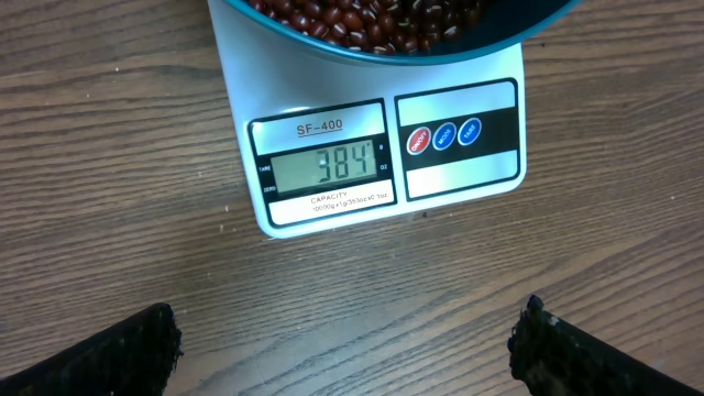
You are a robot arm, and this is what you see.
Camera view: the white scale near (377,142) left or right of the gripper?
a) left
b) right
b

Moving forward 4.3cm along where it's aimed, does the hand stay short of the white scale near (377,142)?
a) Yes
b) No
a

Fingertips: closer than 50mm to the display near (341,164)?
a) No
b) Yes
a

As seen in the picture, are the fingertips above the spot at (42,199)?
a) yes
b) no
b

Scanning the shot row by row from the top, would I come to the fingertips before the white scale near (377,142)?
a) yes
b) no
b

